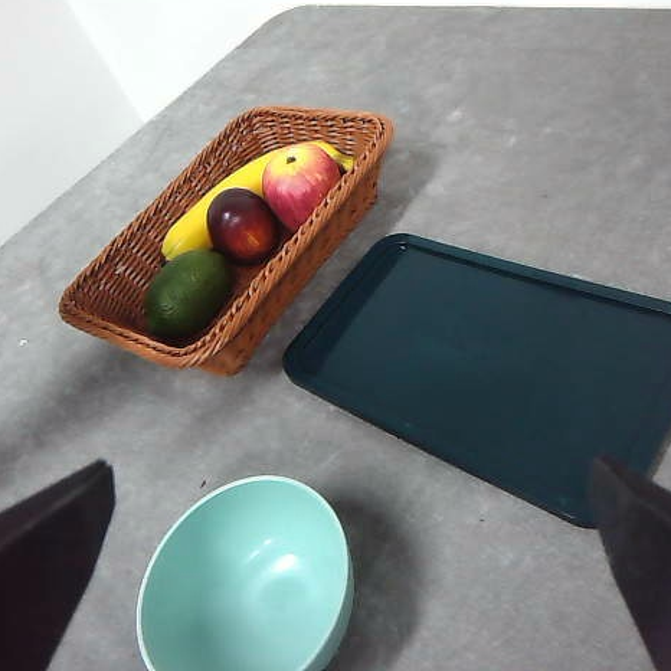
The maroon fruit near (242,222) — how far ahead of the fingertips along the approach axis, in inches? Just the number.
17
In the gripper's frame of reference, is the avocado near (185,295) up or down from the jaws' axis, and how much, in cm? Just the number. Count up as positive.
-9
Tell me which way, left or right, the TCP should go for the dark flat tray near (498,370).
right
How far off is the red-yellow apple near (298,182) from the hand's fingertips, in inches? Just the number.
17
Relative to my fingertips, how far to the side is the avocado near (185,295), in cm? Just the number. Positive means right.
-13
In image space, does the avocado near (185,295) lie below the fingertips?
no
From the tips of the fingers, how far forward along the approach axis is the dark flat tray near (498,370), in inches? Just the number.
11
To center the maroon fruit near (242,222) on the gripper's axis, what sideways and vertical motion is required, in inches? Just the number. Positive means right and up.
(-4, -2)
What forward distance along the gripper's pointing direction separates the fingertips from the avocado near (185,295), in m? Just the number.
0.38
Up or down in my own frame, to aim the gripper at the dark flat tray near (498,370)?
down
